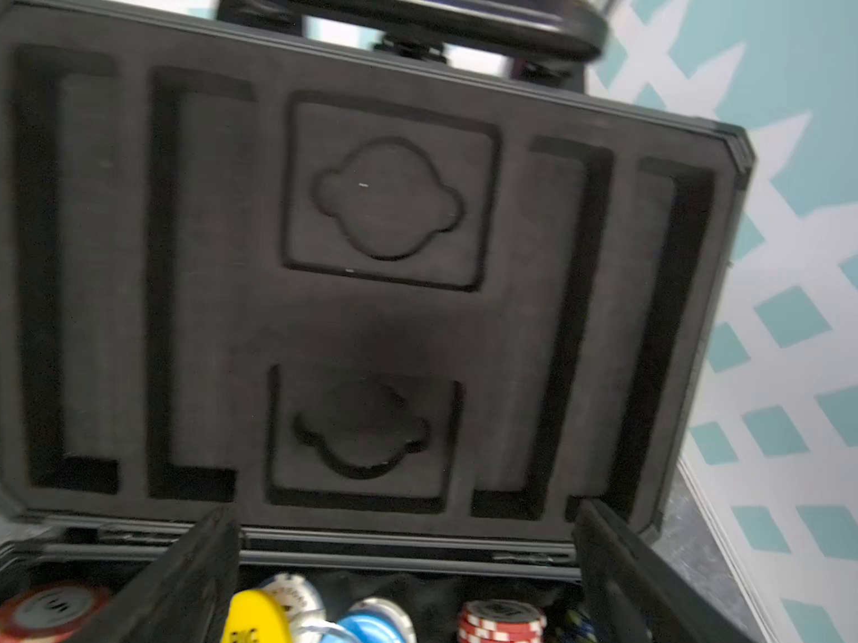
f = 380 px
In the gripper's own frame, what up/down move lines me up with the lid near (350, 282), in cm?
2.8 centimetres up

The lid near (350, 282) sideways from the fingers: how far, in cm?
2.5 centimetres to the left

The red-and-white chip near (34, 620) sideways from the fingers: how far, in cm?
15.6 centimetres to the left

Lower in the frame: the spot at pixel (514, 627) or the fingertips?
the spot at pixel (514, 627)

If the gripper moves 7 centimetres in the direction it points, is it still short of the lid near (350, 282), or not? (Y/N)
Y

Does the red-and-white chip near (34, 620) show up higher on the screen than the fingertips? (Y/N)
N

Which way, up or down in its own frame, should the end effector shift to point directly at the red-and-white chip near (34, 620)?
down

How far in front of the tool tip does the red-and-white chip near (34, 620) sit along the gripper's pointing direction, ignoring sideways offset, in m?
0.025 metres

